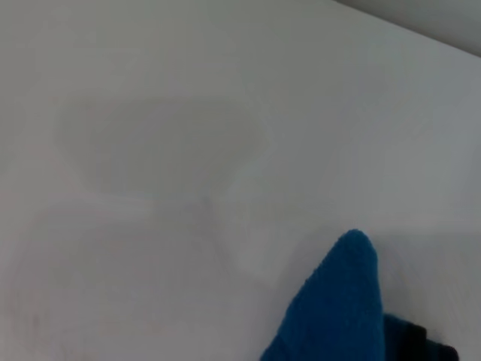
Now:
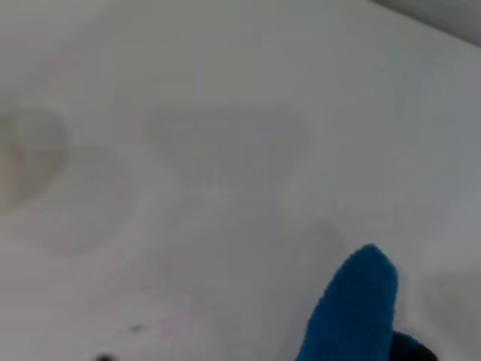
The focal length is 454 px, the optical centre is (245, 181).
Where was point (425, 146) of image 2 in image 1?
[302, 123]
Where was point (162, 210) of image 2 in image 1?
[4, 226]
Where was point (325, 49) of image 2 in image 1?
[191, 24]
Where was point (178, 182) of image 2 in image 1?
[23, 190]
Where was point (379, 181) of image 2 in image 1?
[256, 166]
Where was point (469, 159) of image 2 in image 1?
[347, 133]
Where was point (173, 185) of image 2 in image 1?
[17, 194]
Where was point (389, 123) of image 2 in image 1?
[264, 102]
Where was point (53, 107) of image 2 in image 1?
out of view
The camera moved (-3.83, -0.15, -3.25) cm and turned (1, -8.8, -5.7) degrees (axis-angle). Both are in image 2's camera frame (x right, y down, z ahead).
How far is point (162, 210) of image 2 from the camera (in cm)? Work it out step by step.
Match in image 1: (4, 226)
Lens distortion: small
Corrected for the turn = (4, 226) rotated by (-1, 8.8, 5.7) degrees = (84, 211)
Parallax in x = 84 - 162 = -78 px
Pixels from centre = 84 - 245 = -161 px
Depth = (focal length · move right - pixels from centre · move ahead) / parallax = (454 · (-3.83) - (-161) · (-3.25)) / (-78) = (-1738.82 - 523.25) / (-78) = -2262.07 / (-78) = 29.0 cm
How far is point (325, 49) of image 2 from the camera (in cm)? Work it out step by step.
Match in image 1: (191, 24)
Lens distortion: small
Corrected for the turn = (191, 24) rotated by (-1, 8.8, 5.7) degrees = (276, 32)
Parallax in x = 276 - 325 = -49 px
Pixels from centre = 276 - 245 = 31 px
Depth = (focal length · move right - pixels from centre · move ahead) / parallax = (454 · (-3.83) - 31 · (-3.25)) / (-49) = (-1738.82 - (-100.75)) / (-49) = -1638.07 / (-49) = 33.4 cm
